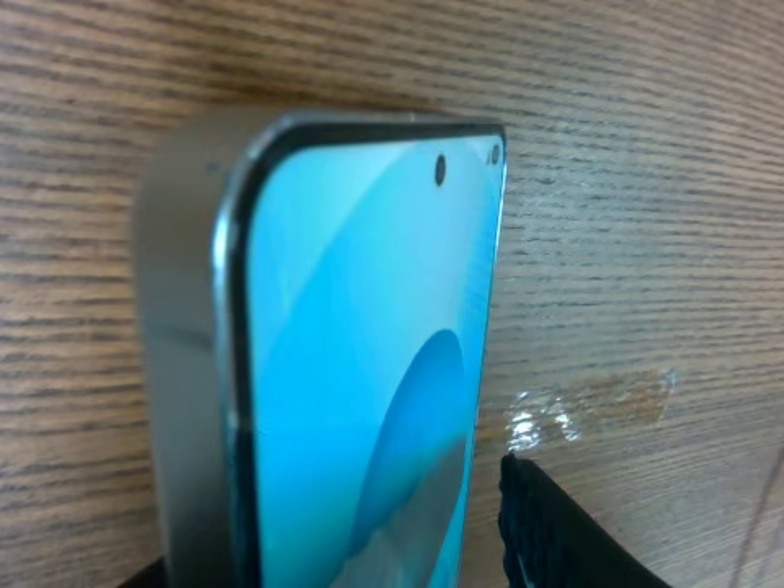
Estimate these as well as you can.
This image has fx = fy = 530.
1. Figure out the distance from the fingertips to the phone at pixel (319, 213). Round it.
0.06 meters away.
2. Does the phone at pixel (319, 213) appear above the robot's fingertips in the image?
Yes.
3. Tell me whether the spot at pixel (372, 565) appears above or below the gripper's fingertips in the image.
In the image, the spot at pixel (372, 565) is below the gripper's fingertips.
